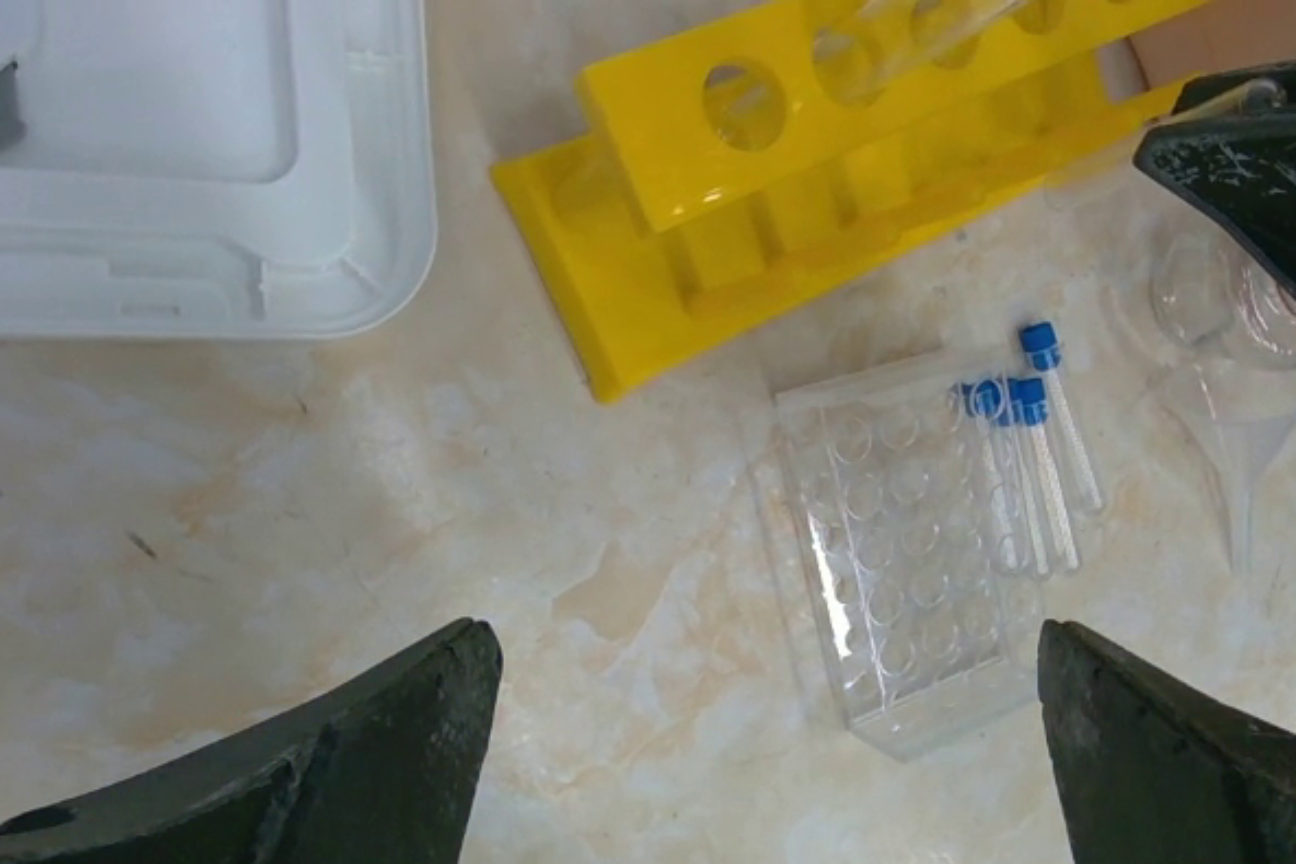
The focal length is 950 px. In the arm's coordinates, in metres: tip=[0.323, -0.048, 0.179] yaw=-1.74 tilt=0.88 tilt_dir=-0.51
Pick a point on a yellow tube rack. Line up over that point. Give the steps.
Yellow tube rack: at (745, 250)
Where the gripper would land: (565, 558)
Gap right in the image ≈ 0.056 m
Gap up in the image ≈ 0.100 m
Image right, in the arm's axes = (cos(yaw), sin(yaw)) = (cos(-1.74), sin(-1.74)) = (-0.168, -0.986)
Image up, in the arm's axes = (-sin(yaw), cos(yaw)) = (0.986, -0.168)
Move = gap right × image right + gap up × image up = 0.056 × (-0.168, -0.986) + 0.100 × (0.986, -0.168) = (0.089, -0.072) m
Goal = tip + move = (0.323, -0.048) + (0.089, -0.072) = (0.412, -0.120) m
Distance to move = √(0.089² + (-0.072)²) = 0.114 m
Lined up before the move (within 0.02 m)? 0.114 ≥ 0.02, so no
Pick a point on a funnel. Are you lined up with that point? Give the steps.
Funnel: at (1242, 405)
Where the gripper would land: (565, 558)
Gap right in the image ≈ 0.315 m
Gap up in the image ≈ 0.061 m
Image right, in the arm's axes = (cos(yaw), sin(yaw)) = (cos(-1.74), sin(-1.74)) = (-0.168, -0.986)
Image up, in the arm's axes = (-sin(yaw), cos(yaw)) = (0.986, -0.168)
Move = gap right × image right + gap up × image up = 0.315 × (-0.168, -0.986) + 0.061 × (0.986, -0.168) = (0.007, -0.321) m
Goal = tip + move = (0.323, -0.048) + (0.007, -0.321) = (0.330, -0.369) m
Distance to move = √(0.007² + (-0.321)²) = 0.321 m
Lined up (within 0.02 m)? 0.321 ≥ 0.02, so no
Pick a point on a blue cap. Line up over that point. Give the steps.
Blue cap: at (1036, 337)
Where the gripper would land: (565, 558)
Gap right in the image ≈ 0.184 m
Gap up in the image ≈ 0.081 m
Image right, in the arm's axes = (cos(yaw), sin(yaw)) = (cos(-1.74), sin(-1.74)) = (-0.168, -0.986)
Image up, in the arm's axes = (-sin(yaw), cos(yaw)) = (0.986, -0.168)
Move = gap right × image right + gap up × image up = 0.184 × (-0.168, -0.986) + 0.081 × (0.986, -0.168) = (0.049, -0.195) m
Goal = tip + move = (0.323, -0.048) + (0.049, -0.195) = (0.372, -0.243) m
Distance to move = √(0.049² + (-0.195)²) = 0.201 m
Lined up before the move (within 0.02 m)? 0.201 ≥ 0.02, so no
